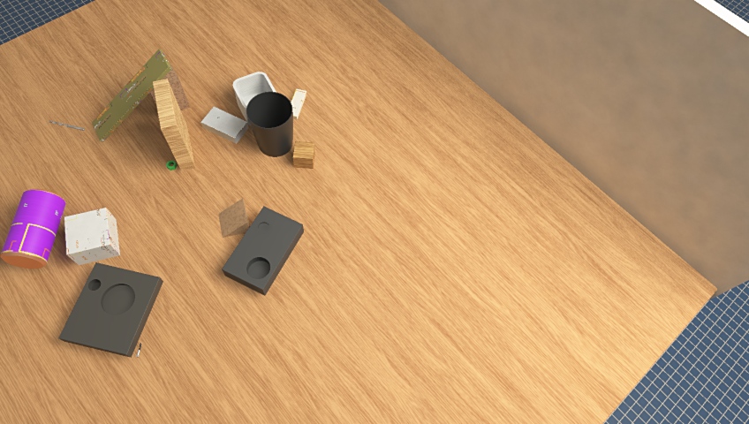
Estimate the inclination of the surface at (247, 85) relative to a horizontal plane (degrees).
About 90°
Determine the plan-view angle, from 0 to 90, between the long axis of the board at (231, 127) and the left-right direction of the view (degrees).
About 27°
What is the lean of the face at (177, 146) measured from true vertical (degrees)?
About 0°
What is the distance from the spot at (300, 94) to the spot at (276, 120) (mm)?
About 87 millimetres
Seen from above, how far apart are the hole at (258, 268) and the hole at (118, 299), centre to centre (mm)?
About 229 millimetres
